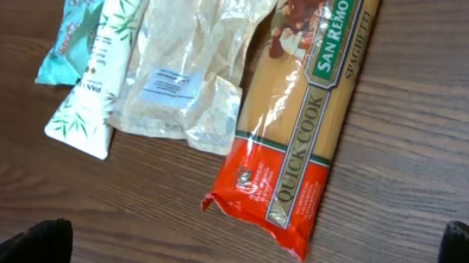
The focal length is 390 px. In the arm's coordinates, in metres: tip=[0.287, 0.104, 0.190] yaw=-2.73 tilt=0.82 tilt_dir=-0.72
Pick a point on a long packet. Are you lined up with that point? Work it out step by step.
Long packet: at (268, 189)
Spot straight below the gripper: (372, 226)
Offset right in the picture ≈ -0.064 m
Offset up in the picture ≈ 0.025 m
Picture right, in the arm's axes = (cos(yaw), sin(yaw)) = (cos(-2.73), sin(-2.73)) = (-0.916, -0.400)
Picture up, in the arm's axes = (-sin(yaw), cos(yaw)) = (0.400, -0.916)
Move = offset right × picture right + offset up × picture up = -0.064 × (-0.916, -0.400) + 0.025 × (0.400, -0.916) = (0.069, 0.003) m
New position = tip + move = (0.287, 0.104) + (0.069, 0.003) = (0.356, 0.107) m
Distance to move = √(0.069² + 0.003²) = 0.069 m
Lined up (within 0.02 m)? 0.069 ≥ 0.02, so no
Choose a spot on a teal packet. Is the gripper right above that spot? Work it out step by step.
Teal packet: at (63, 66)
Spot straight below the gripper: (372, 226)
Offset right in the picture ≈ -0.313 m
Offset up in the picture ≈ 0.163 m
Picture right, in the arm's axes = (cos(yaw), sin(yaw)) = (cos(-2.73), sin(-2.73)) = (-0.916, -0.400)
Picture up, in the arm's axes = (-sin(yaw), cos(yaw)) = (0.400, -0.916)
Move = offset right × picture right + offset up × picture up = -0.313 × (-0.916, -0.400) + 0.163 × (0.400, -0.916) = (0.352, -0.024) m
New position = tip + move = (0.287, 0.104) + (0.352, -0.024) = (0.639, 0.080) m
Distance to move = √(0.352² + (-0.024)²) = 0.353 m
Lined up (within 0.02 m)? 0.353 ≥ 0.02, so no
